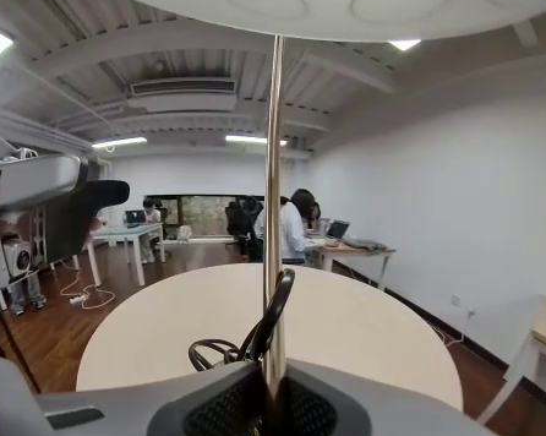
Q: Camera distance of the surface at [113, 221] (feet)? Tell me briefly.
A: It's 13.5 ft away.
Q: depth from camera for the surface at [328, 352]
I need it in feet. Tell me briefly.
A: 1.1 ft from the camera.
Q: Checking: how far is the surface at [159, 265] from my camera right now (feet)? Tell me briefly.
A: The depth is 10.2 ft.
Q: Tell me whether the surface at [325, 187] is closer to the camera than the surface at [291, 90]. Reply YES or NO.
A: NO
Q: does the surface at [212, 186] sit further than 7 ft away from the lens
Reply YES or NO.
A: YES
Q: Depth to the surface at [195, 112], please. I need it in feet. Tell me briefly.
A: Somewhere near 9.6 ft.
